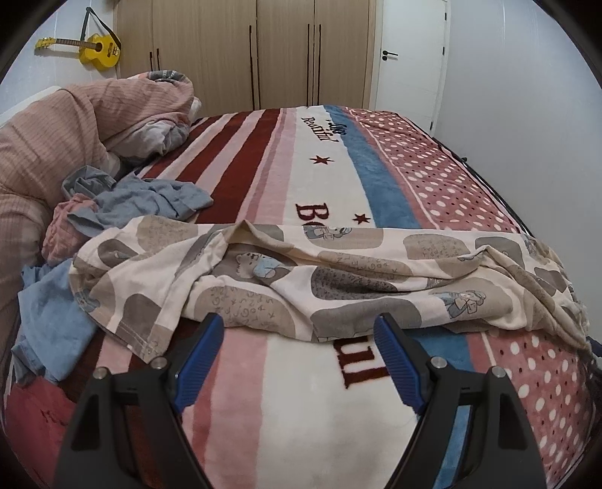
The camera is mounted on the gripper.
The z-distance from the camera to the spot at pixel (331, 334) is 7.9 inches.
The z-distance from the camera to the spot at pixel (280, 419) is 6.1 inches.
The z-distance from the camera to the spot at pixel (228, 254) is 10.9 inches.
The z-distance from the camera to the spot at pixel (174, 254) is 9.4 inches.
